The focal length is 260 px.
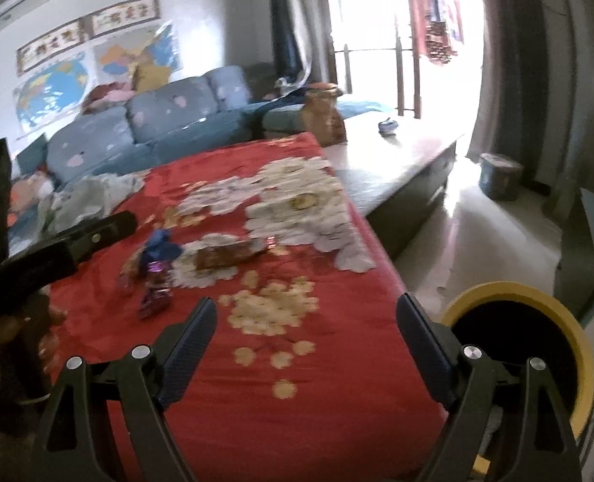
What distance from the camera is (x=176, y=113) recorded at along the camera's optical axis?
2201 mm

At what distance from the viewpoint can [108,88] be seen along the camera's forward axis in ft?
5.852

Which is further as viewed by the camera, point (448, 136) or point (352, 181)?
point (448, 136)

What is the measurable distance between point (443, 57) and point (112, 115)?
134.76 inches

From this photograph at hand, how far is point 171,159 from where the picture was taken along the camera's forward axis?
1.750m

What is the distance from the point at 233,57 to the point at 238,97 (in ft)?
2.338

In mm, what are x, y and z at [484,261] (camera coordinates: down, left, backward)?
(102, -861, -961)

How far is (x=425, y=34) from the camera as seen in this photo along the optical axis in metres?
1.807

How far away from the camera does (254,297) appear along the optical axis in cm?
25.7

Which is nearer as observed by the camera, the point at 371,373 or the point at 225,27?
the point at 371,373

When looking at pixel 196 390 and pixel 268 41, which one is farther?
pixel 268 41

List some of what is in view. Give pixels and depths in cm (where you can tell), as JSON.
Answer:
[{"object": "blue scrap", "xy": [162, 249], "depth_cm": 32.5}, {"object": "crumpled purple wrapper", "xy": [157, 290], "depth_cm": 26.1}, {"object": "brown-gold wrapper", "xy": [226, 255], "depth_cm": 29.8}, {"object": "small blue bucket", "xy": [499, 177], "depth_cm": 121.9}, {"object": "low dark table", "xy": [405, 164], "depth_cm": 85.3}, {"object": "yellow-rimmed bin", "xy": [526, 345]}]

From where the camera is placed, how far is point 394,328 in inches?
8.00

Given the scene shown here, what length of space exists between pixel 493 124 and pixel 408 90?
96.7 centimetres

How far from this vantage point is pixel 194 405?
16.7cm

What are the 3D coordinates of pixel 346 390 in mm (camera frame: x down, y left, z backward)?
(111, -36, -167)

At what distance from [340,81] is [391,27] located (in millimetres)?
882

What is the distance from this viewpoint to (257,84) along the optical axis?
2618 millimetres
